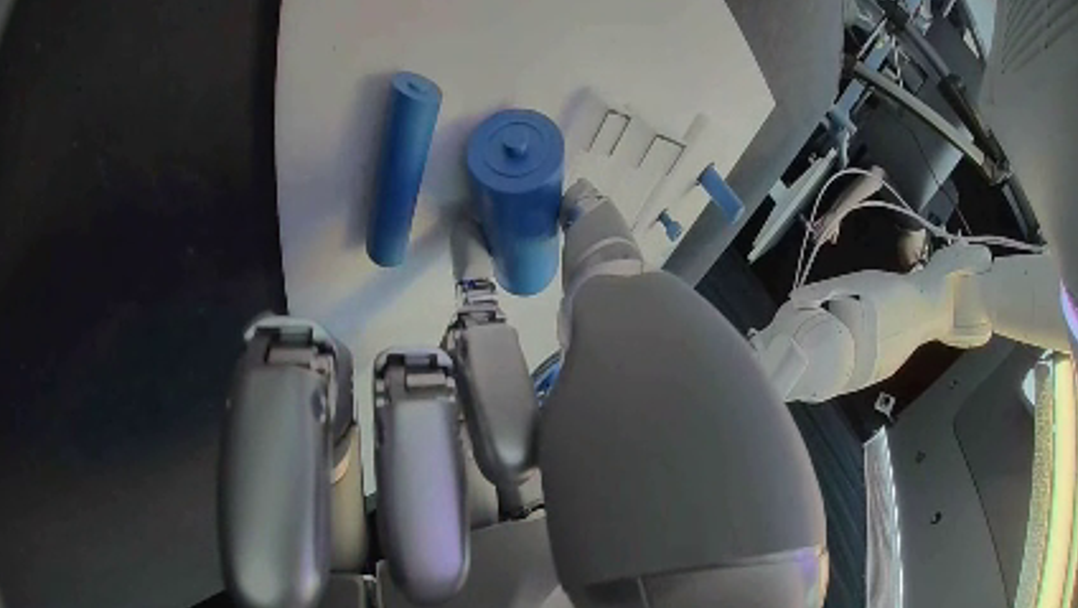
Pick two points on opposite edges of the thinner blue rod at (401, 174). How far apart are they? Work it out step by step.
Actual size ≈ 4.8 cm
Edges: (386, 266), (418, 76)
Apparent size = √((418 - 386)² + (266 - 76)²) = 193 px
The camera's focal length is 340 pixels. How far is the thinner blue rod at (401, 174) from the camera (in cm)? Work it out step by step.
Distance = focal length · actual size / apparent size = 340 · 4.8 / 193 = 8.5 cm
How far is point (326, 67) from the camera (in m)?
0.065
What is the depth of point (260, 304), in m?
0.096
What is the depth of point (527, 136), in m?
0.107
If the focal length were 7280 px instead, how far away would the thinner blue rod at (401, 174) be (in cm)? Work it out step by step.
Distance = focal length · actual size / apparent size = 7280 · 4.8 / 193 = 181.1 cm
